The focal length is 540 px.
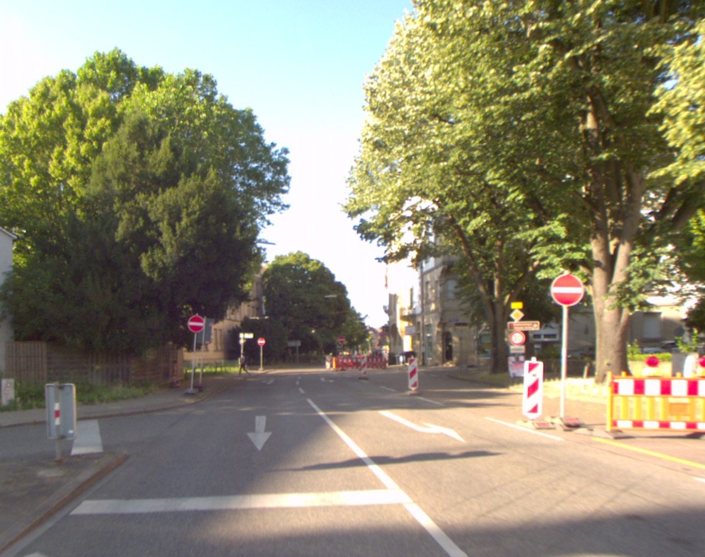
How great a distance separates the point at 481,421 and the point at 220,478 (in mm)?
7460

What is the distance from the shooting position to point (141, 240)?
65.2 ft

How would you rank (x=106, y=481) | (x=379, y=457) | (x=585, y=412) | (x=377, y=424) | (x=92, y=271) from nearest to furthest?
(x=106, y=481), (x=379, y=457), (x=377, y=424), (x=585, y=412), (x=92, y=271)

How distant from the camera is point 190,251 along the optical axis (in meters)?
19.5

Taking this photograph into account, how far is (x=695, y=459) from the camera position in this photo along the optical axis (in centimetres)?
875

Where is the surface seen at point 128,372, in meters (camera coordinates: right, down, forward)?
(-8.85, 3.62, 20.06)

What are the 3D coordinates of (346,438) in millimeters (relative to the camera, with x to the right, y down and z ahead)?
(-151, 3022, 10114)

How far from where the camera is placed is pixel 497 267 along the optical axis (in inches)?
1106

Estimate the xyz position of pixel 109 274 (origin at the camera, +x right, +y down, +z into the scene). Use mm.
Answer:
(-9419, -200, 20012)

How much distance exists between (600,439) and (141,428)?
9.30 meters

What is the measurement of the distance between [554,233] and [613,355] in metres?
4.53

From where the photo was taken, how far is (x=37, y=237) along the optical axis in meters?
23.7

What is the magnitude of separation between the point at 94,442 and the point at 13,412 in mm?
5790

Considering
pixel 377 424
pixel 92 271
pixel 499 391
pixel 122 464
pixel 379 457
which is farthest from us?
pixel 499 391

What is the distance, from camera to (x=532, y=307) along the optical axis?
1383 inches

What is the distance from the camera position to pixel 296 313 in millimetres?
79208

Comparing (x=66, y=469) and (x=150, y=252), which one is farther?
(x=150, y=252)

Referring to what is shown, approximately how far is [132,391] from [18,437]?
733 cm

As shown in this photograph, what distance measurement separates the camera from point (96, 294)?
59.4ft

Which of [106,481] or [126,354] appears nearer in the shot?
[106,481]

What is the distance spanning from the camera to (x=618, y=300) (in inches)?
737

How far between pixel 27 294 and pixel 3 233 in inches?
129

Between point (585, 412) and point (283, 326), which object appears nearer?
point (585, 412)
